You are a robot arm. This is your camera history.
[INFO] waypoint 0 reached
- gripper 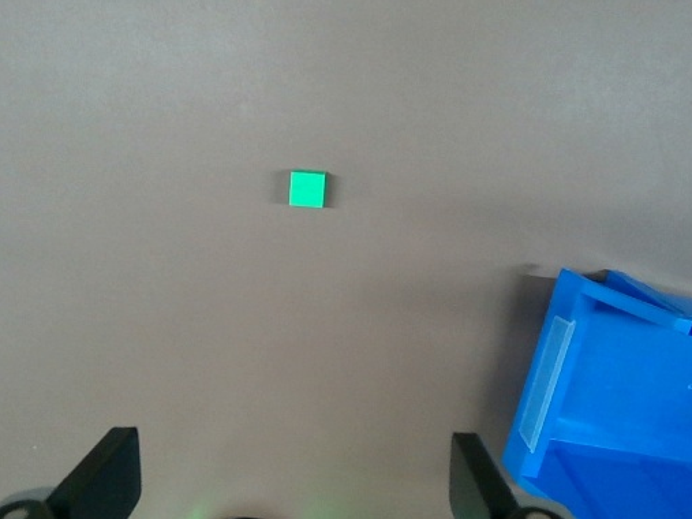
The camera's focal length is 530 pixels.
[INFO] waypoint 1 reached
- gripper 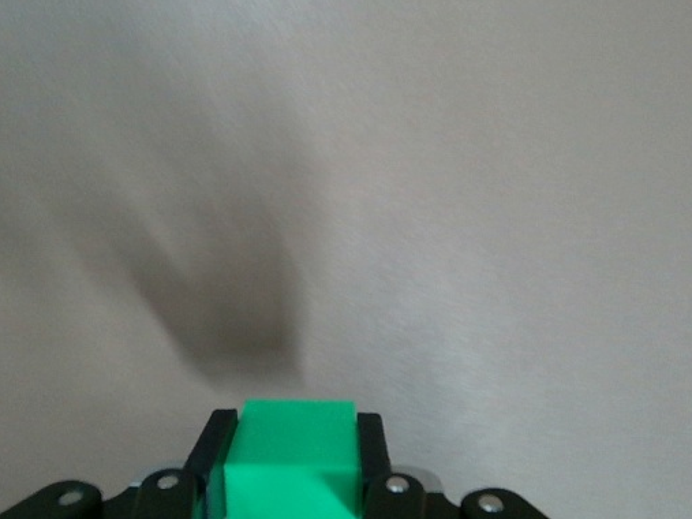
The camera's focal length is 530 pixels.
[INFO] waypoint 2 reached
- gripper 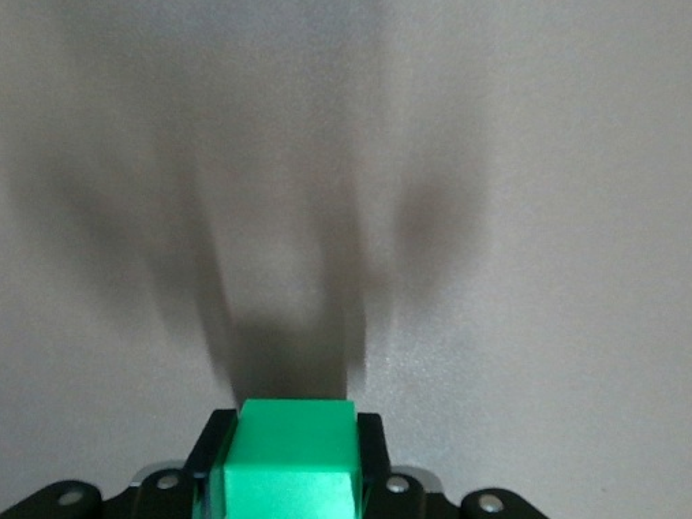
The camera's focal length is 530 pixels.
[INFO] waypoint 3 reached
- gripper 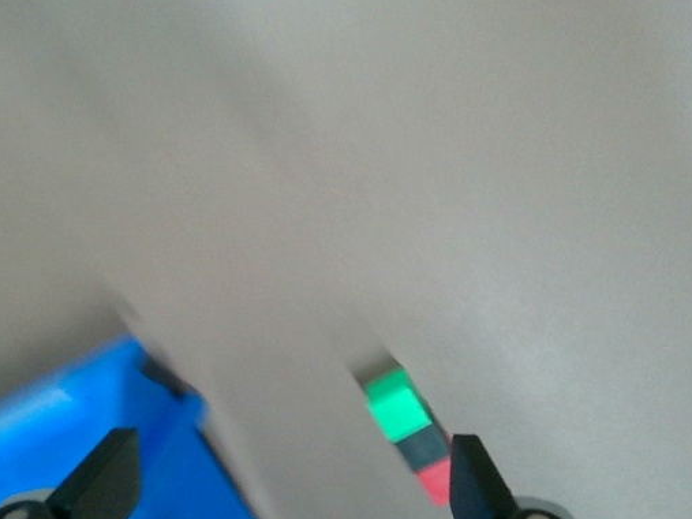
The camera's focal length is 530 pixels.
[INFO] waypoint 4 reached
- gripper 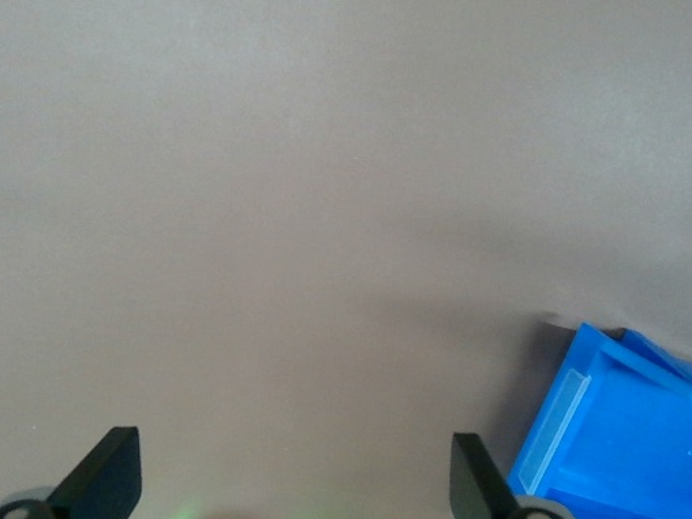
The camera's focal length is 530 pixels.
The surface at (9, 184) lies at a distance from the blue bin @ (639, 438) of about 80 cm.
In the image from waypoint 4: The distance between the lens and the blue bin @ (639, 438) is 64 cm.
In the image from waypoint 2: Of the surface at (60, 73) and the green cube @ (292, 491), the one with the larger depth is the surface at (60, 73).
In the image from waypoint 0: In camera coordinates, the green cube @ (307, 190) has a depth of 56 cm.
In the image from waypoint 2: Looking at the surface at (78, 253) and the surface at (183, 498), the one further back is the surface at (78, 253).
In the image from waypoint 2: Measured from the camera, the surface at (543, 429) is 19 cm away.
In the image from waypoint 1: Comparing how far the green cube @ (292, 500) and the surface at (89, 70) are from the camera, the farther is the surface at (89, 70).
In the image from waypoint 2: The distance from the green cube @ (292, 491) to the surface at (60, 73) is 13 cm.
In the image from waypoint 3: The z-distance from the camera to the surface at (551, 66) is 38 cm.
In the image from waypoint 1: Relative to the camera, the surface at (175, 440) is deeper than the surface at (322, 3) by 3 cm.
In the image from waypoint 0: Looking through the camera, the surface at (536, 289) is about 61 cm away.
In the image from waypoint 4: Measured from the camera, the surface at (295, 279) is 60 cm away.
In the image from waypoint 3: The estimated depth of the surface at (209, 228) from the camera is 41 cm.
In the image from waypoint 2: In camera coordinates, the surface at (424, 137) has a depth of 16 cm.
